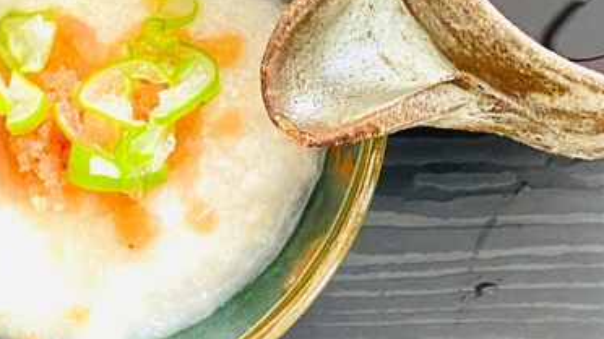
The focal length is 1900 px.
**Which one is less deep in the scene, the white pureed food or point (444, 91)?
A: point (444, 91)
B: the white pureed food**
A

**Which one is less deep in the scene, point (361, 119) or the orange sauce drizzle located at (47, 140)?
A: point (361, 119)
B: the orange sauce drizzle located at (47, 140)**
A

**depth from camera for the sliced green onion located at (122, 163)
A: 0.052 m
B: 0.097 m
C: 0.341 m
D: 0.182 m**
C

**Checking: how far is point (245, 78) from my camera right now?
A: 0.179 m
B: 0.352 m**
B

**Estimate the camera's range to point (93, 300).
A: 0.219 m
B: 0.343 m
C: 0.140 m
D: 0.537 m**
B

